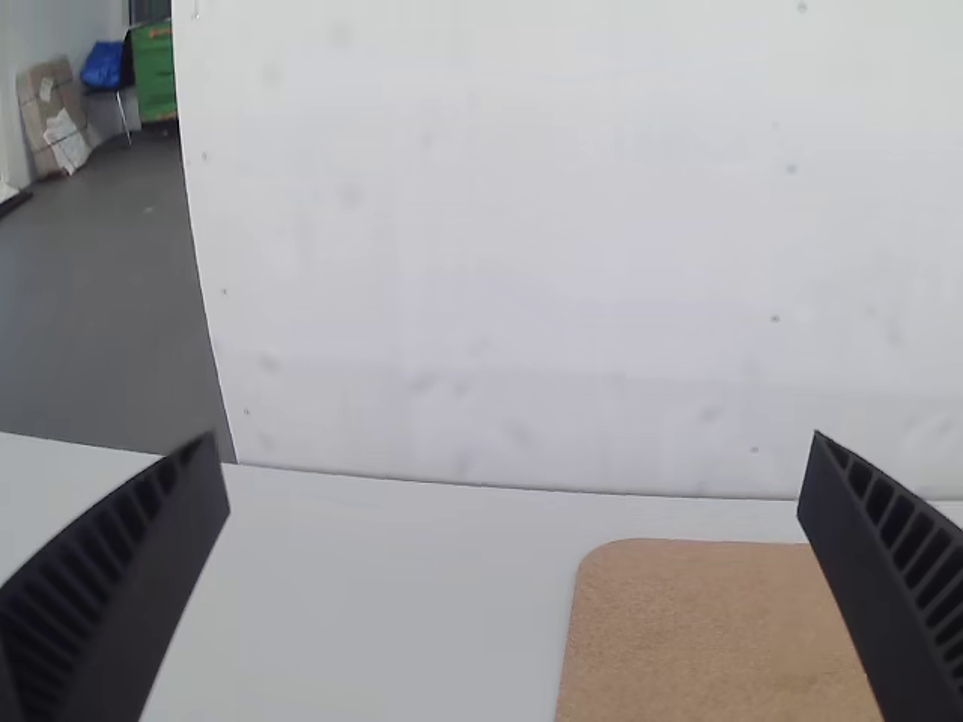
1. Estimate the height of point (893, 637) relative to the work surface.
27.0 cm.
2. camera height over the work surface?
35.2 cm.
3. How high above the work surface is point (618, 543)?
0.0 cm.
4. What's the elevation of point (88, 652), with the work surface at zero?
28.1 cm.
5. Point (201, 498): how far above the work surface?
27.0 cm.
